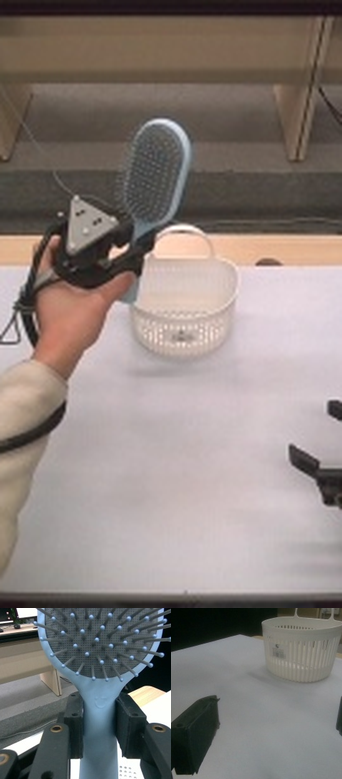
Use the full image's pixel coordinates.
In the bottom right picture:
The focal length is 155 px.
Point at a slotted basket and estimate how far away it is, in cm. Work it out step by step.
Location: (301, 647)
Edge pixels: (264, 645), (338, 645)
Span in the image = 338 - 264 = 74 px
Physical span ≈ 13.8 cm
Depth = focal length · physical span / span in the image = 155 · 13.8 / 74 = 28.9 cm
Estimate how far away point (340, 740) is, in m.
0.193
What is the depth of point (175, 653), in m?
0.476
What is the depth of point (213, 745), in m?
0.193
